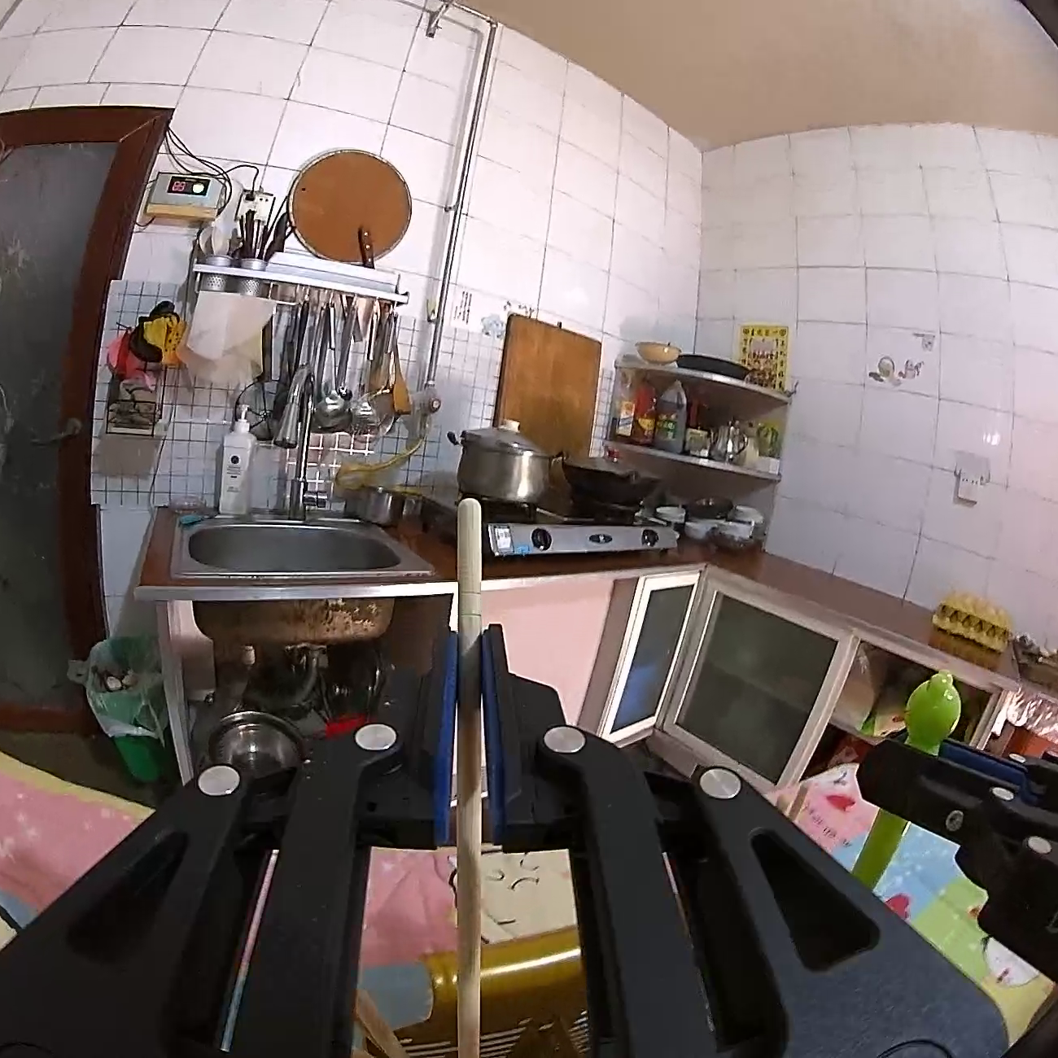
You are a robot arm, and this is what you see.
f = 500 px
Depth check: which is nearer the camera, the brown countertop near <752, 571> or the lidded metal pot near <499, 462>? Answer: the lidded metal pot
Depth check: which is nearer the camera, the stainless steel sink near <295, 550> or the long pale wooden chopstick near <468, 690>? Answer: the long pale wooden chopstick
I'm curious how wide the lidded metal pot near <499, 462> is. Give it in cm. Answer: 23.0 centimeters
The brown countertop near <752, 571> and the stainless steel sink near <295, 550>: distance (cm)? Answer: 134.7 centimeters
